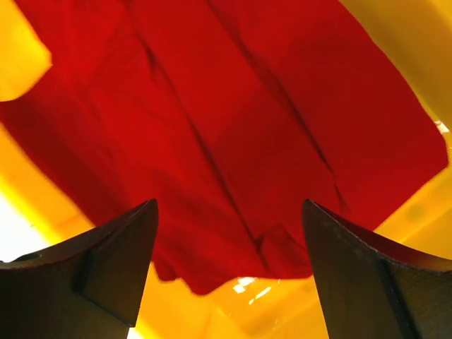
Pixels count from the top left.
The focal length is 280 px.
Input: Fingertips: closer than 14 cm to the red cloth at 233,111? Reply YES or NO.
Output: YES
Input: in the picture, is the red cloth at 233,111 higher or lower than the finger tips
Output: higher
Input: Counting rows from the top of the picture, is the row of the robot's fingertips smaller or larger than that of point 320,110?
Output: larger
